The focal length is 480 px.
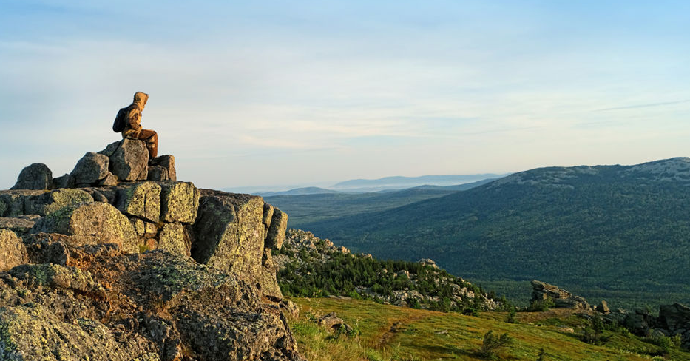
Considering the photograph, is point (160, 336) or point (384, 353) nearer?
point (160, 336)

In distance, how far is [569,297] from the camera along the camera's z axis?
208 ft

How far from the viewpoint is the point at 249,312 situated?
852 centimetres

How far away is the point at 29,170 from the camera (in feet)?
73.1

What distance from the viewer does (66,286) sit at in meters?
7.51

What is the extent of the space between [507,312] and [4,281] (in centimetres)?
5621

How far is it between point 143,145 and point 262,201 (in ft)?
22.3

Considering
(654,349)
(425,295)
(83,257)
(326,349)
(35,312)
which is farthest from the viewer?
(425,295)

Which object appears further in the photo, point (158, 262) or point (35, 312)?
point (158, 262)

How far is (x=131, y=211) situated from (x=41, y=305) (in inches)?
545

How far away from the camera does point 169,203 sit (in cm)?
2093

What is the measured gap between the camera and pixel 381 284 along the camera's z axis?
57.1 m

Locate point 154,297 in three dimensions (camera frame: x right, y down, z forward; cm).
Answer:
(-326, 200, 810)

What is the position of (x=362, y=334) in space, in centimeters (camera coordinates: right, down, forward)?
(107, 984, 3035)

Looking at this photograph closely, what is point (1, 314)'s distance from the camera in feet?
18.5

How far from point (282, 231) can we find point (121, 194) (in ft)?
29.8

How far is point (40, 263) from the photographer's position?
8.20m

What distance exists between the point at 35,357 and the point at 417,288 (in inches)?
2192

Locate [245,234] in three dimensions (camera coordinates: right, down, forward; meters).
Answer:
(-4.80, 2.61, 23.11)

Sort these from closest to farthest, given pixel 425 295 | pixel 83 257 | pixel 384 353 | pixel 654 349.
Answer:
pixel 83 257, pixel 384 353, pixel 654 349, pixel 425 295

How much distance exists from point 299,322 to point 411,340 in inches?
645

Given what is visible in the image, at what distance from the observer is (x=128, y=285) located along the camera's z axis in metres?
8.26

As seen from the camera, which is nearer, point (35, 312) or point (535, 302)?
point (35, 312)
